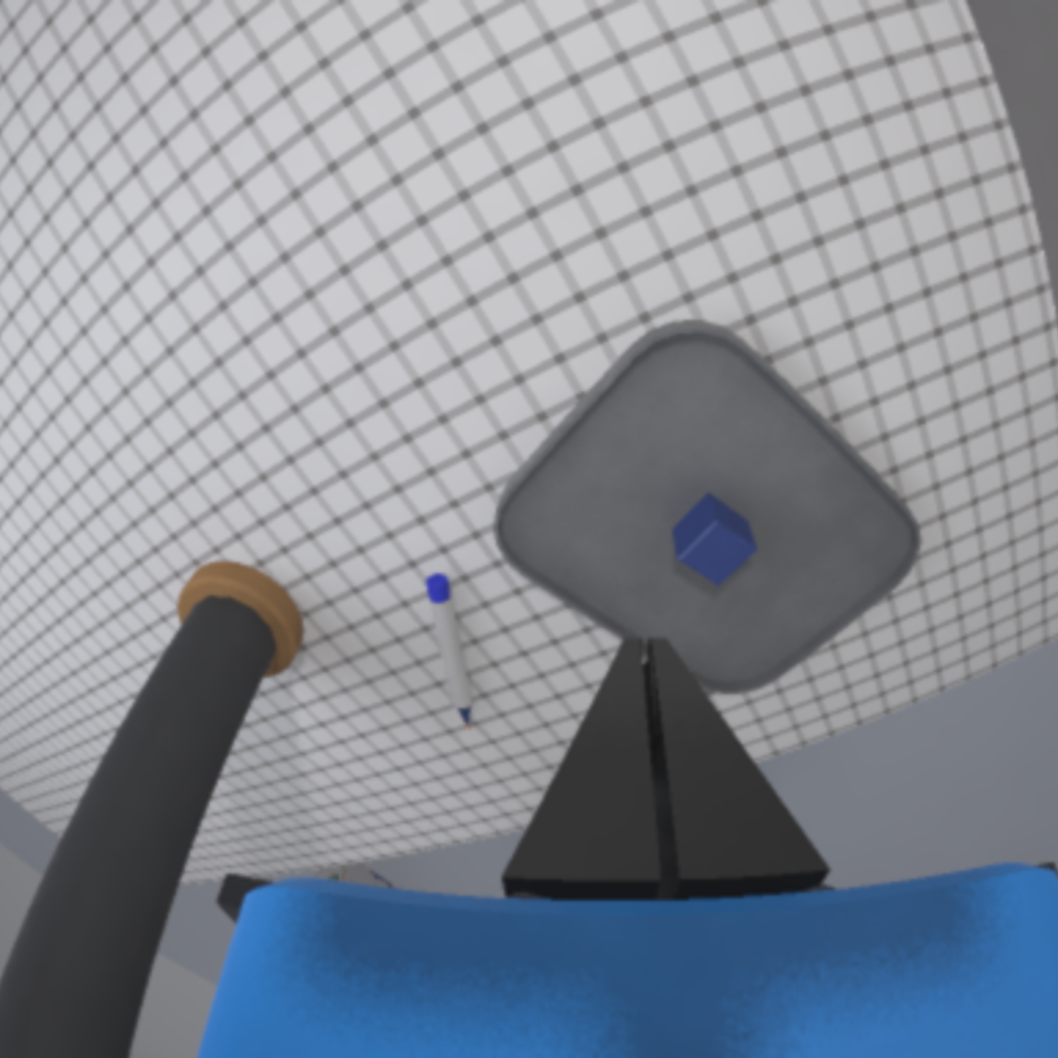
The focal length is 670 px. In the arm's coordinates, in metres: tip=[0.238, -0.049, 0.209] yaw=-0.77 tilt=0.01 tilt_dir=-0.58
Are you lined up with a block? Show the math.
Block: at (712, 538)
Where the gripper would land: (613, 332)
Offset right in the picture ≈ 0.052 m
Offset up in the picture ≈ -0.096 m
Picture right, in the arm's axes = (cos(yaw), sin(yaw)) = (cos(-0.77), sin(-0.77)) = (0.718, -0.696)
Picture up, in the arm's axes = (-sin(yaw), cos(yaw)) = (0.696, 0.718)
Move = offset right * picture right + offset up * picture up = 0.052 * (0.718, -0.696) + (-0.096) * (0.696, 0.718) = (-0.029, -0.105) m
New position = tip + move = (0.238, -0.049) + (-0.029, -0.105) = (0.209, -0.154) m
Distance to move = sqrt((-0.029)^2 + (-0.105)^2) = 0.109 m
Lined up (within 0.02 m)? 0.109 >= 0.02, so no
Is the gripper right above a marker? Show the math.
Marker: at (450, 643)
Where the gripper would land: (613, 332)
Offset right in the picture ≈ -0.096 m
Offset up in the picture ≈ -0.189 m
Picture right, in the arm's axes = (cos(yaw), sin(yaw)) = (cos(-0.77), sin(-0.77)) = (0.718, -0.696)
Picture up, in the arm's axes = (-sin(yaw), cos(yaw)) = (0.696, 0.718)
Move = offset right * picture right + offset up * picture up = -0.096 * (0.718, -0.696) + (-0.189) * (0.696, 0.718) = (-0.200, -0.069) m
New position = tip + move = (0.238, -0.049) + (-0.200, -0.069) = (0.038, -0.118) m
Distance to move = sqrt((-0.200)^2 + (-0.069)^2) = 0.212 m
Lined up (within 0.02 m)? 0.212 >= 0.02, so no
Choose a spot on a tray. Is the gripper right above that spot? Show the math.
Tray: at (662, 464)
Where the gripper would land: (613, 332)
Offset right in the picture ≈ 0.027 m
Offset up in the picture ≈ -0.070 m
Picture right, in the arm's axes = (cos(yaw), sin(yaw)) = (cos(-0.77), sin(-0.77)) = (0.718, -0.696)
Picture up, in the arm's axes = (-sin(yaw), cos(yaw)) = (0.696, 0.718)
Move = offset right * picture right + offset up * picture up = 0.027 * (0.718, -0.696) + (-0.070) * (0.696, 0.718) = (-0.029, -0.069) m
New position = tip + move = (0.238, -0.049) + (-0.029, -0.069) = (0.209, -0.118) m
Distance to move = sqrt((-0.029)^2 + (-0.069)^2) = 0.075 m
Lined up (within 0.02 m)? 0.075 >= 0.02, so no
